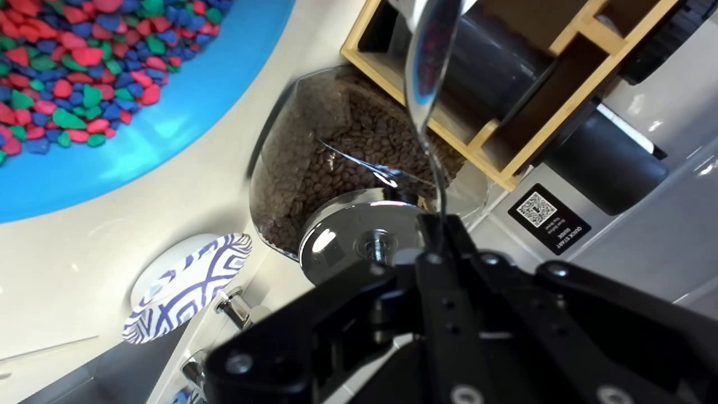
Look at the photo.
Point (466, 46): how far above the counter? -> Its height is 9.3cm.
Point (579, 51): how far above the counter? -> Its height is 16.6cm.
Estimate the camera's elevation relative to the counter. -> It's 18.0cm up.
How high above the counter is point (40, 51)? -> It's 3.1cm up.
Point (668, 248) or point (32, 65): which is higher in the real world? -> Point (668, 248) is higher.
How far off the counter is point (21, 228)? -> It's 0.0cm up.
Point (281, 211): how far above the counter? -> Its height is 7.2cm.
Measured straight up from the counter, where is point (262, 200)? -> Its height is 4.7cm.
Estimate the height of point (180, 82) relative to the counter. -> It's 4.8cm up.
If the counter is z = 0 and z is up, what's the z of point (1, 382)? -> It's 0.0cm up.
